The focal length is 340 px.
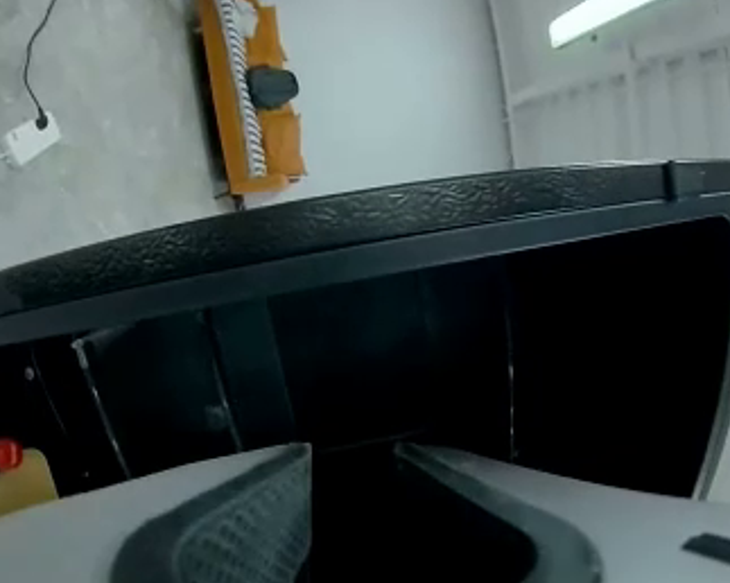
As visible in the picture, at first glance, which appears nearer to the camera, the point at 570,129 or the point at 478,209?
the point at 478,209

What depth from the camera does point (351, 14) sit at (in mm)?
2478

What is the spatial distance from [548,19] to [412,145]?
1.602 meters

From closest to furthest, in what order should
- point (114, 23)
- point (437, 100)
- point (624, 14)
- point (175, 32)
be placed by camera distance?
1. point (114, 23)
2. point (624, 14)
3. point (175, 32)
4. point (437, 100)

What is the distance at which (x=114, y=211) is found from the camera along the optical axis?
1038 mm

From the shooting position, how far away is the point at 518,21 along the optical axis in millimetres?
2494

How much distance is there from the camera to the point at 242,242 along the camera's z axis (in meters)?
0.120

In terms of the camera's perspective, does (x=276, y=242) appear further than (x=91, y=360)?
No

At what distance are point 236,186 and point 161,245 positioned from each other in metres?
2.374

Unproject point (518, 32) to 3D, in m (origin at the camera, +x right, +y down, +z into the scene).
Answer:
(1.447, -2.383, 2.552)

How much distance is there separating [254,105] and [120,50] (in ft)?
4.075

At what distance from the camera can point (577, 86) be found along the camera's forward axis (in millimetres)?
2150

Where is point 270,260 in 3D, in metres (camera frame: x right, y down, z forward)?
(-0.034, -0.011, 0.121)

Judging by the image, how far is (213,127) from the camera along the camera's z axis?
7.719 feet

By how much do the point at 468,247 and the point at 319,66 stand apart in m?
3.134

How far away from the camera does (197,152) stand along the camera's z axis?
78.24 inches

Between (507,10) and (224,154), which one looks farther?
(507,10)

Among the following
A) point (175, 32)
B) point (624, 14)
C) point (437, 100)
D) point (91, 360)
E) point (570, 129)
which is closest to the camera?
point (91, 360)

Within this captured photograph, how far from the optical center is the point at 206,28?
6.129 feet

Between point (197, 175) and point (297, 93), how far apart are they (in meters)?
1.110

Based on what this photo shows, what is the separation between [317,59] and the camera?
2559 millimetres

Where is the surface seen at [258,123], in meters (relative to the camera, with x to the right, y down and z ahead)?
(-0.803, -1.282, 2.359)

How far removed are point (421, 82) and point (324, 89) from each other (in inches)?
34.33
